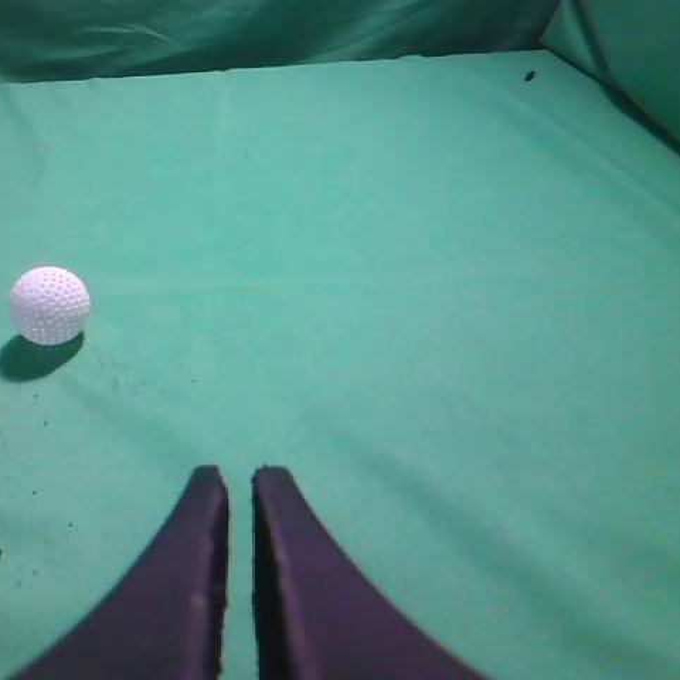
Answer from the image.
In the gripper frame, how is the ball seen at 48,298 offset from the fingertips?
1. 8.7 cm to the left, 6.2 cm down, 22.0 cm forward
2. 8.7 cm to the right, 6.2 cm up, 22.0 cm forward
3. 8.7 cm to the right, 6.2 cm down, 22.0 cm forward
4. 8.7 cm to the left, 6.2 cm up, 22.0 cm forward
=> 1.
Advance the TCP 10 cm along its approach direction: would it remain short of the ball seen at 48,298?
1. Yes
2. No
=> 1.
